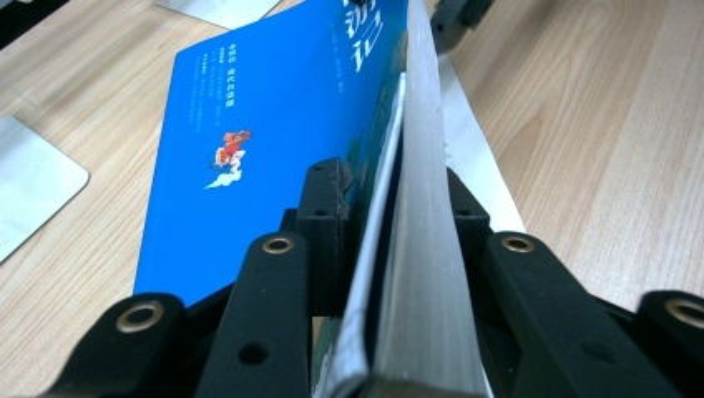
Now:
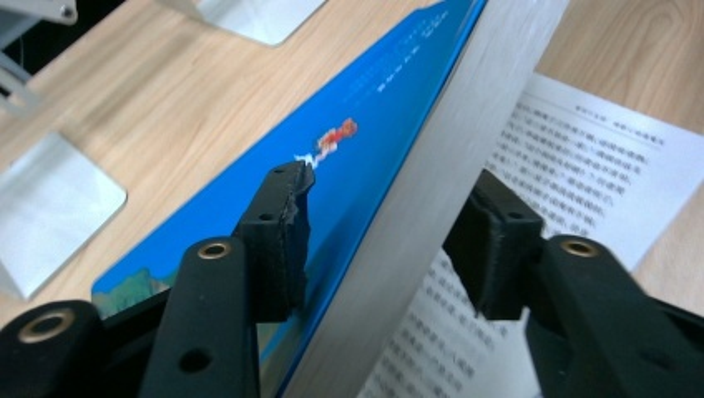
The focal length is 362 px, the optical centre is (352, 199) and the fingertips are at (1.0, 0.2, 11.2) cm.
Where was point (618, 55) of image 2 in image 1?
[561, 39]
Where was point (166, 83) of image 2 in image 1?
[131, 67]
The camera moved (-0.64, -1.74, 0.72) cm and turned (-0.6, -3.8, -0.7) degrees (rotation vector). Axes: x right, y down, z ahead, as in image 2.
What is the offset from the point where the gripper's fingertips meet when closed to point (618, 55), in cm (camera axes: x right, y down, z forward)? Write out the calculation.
In image 1: (561, 39)
Lens distortion: small
Without the rotation = (561, 39) rotated by (0.6, 3.8, 0.7) degrees = (598, 30)
Disparity in y = 30 - 55 = -25 px
Pixels from centre = 30 - 199 = -169 px
Depth = (focal length * move down - pixels from centre * move ahead) / disparity = (362 * (-1.74) - (-169) * 0.72) / (-25) = (-629.88 - (-121.68)) / (-25) = -508.2 / (-25) = 20.3 cm
Right of the camera ≈ 15.1 cm
Down from the camera ≈ -8.2 cm
Offset = (right, down, depth) - fingertips = (15.1, -8.2, 20.3) - (1.0, 0.2, 11.2) = (14.1, -8.4, 9.1) cm
Between the fingers? no
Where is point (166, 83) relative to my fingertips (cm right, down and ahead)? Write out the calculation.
In image 1: (131, 67)
Lens distortion: small
Without the rotation = (131, 67) rotated by (0.6, 3.8, 0.7) degrees = (164, 65)
Disparity in y = 65 - 83 = -18 px
Pixels from centre = 65 - 199 = -134 px
Depth = (focal length * move down - pixels from centre * move ahead) / disparity = (362 * (-1.74) - (-134) * 0.72) / (-18) = (-629.88 - (-96.48)) / (-18) = -533.4 / (-18) = 29.6 cm
Right of the camera ≈ -15.3 cm
Down from the camera ≈ -9.6 cm
Offset = (right, down, depth) - fingertips = (-15.3, -9.6, 29.6) - (1.0, 0.2, 11.2) = (-16.3, -9.8, 18.4) cm
Between the fingers? no
